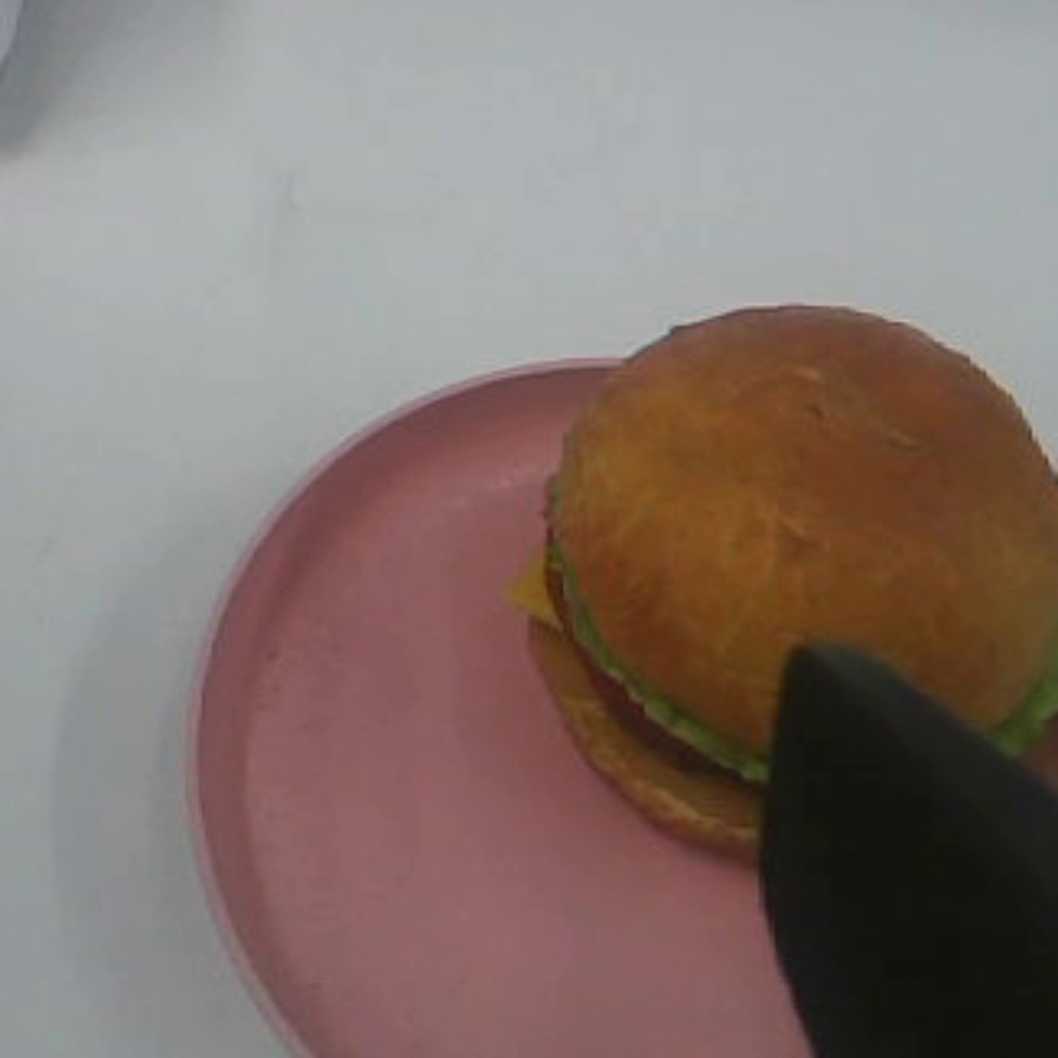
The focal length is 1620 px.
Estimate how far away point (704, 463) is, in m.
0.31
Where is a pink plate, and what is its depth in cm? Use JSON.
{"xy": [515, 974], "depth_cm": 33.5}
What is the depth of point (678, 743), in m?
0.33
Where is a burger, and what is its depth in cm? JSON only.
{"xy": [789, 476], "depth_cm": 30.3}
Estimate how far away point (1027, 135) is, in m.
0.50
